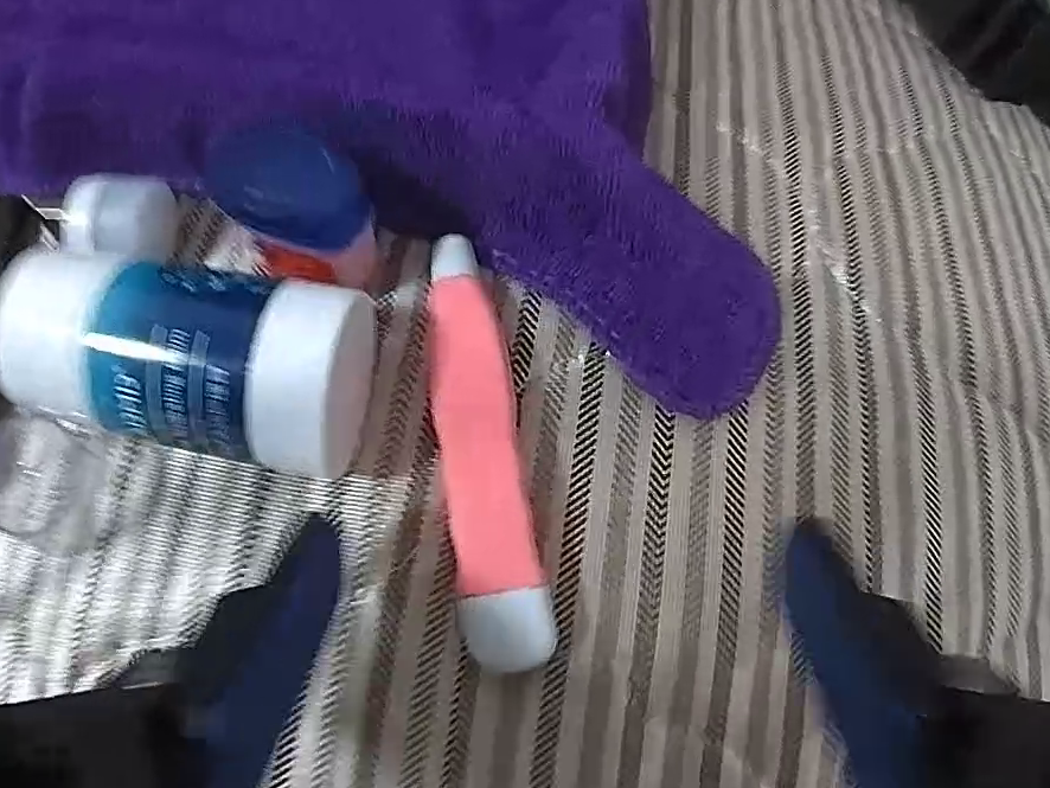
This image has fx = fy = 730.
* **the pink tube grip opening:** 0.015 meters.
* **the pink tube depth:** 0.134 meters.
